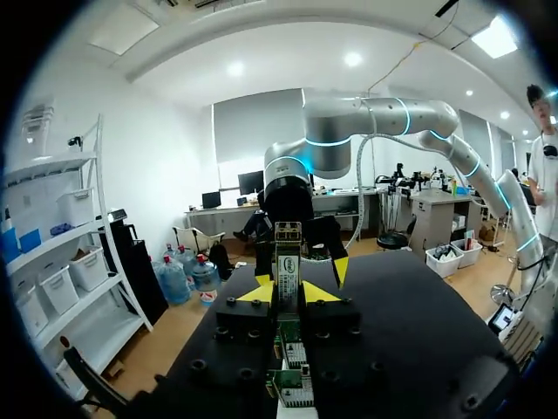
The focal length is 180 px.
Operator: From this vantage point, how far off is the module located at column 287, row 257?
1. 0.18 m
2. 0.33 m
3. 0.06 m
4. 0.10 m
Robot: 4.
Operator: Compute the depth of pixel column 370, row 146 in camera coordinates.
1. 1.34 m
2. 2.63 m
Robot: 2.
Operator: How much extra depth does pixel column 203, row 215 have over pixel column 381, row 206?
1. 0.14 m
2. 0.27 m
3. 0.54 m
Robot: 3.
